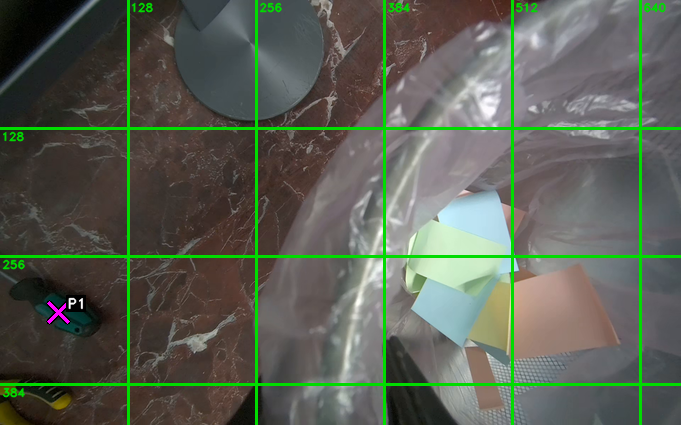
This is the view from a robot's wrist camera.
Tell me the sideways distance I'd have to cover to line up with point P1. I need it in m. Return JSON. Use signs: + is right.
{"right_m": -0.320}
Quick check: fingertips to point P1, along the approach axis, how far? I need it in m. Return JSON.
{"result_m": 0.130}
